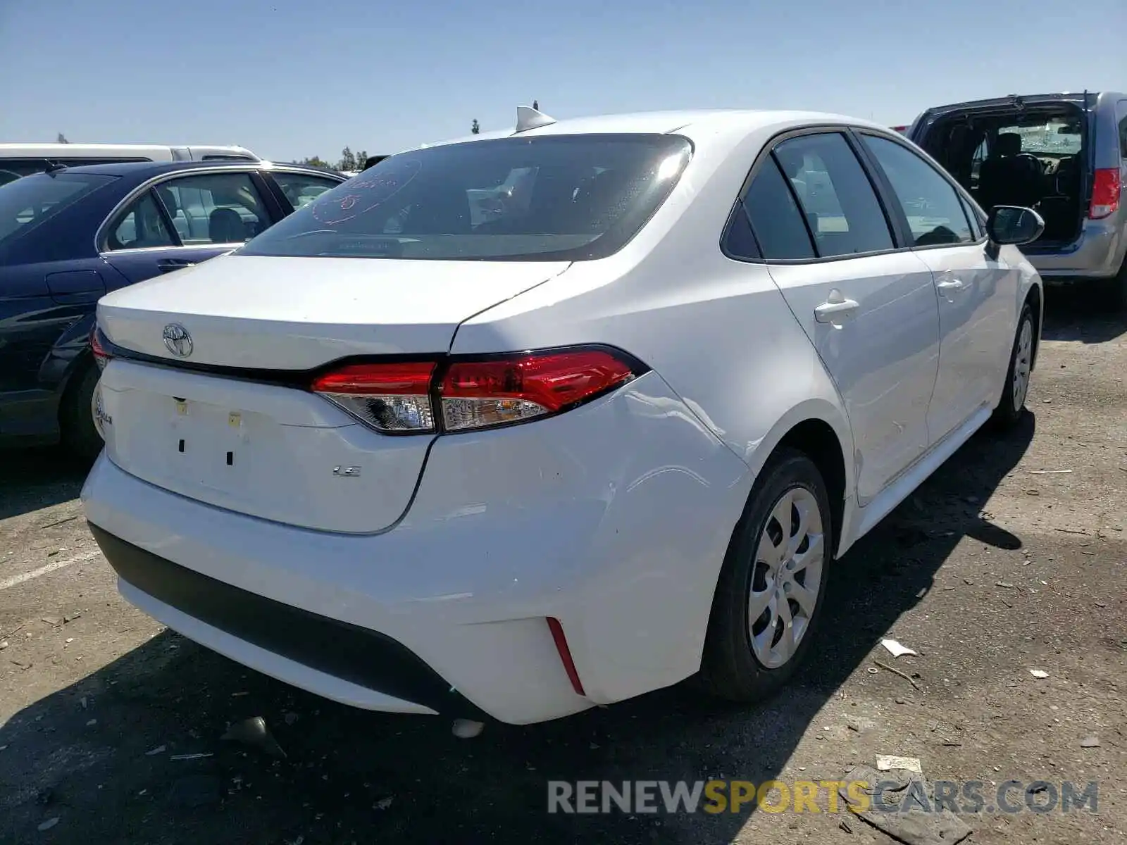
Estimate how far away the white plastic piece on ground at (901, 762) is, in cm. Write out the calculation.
Edges: (875, 762), (921, 765)
Real size ≈ 11.7 cm
Size in pixels = √((921 - 875)² + (765 - 762)²) = 46 px
Focal length ≈ 880 px
Depth = focal length × real size / size in pixels = 880 × 11.7 / 46 = 223.8 cm
